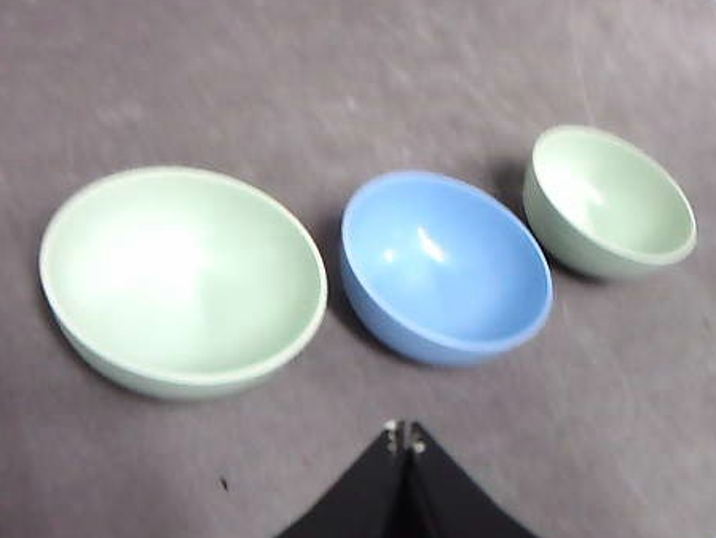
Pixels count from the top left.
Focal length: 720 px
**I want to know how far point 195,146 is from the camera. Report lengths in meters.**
Approx. 0.506 metres

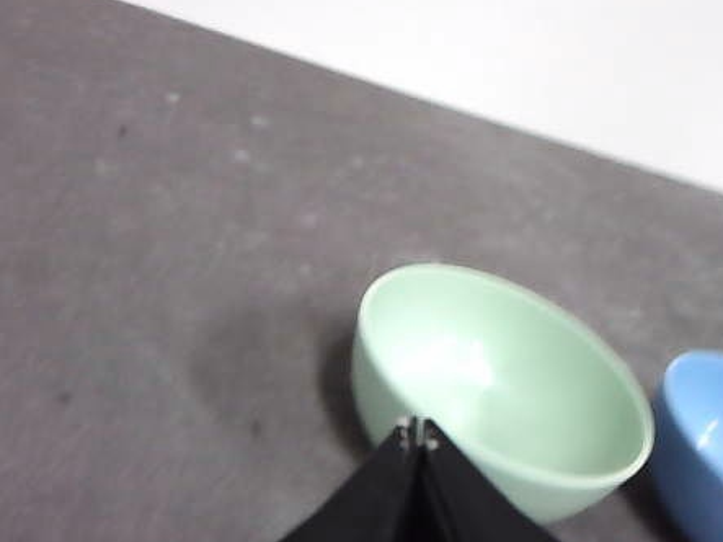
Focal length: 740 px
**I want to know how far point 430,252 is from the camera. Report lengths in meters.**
Approx. 0.507 metres

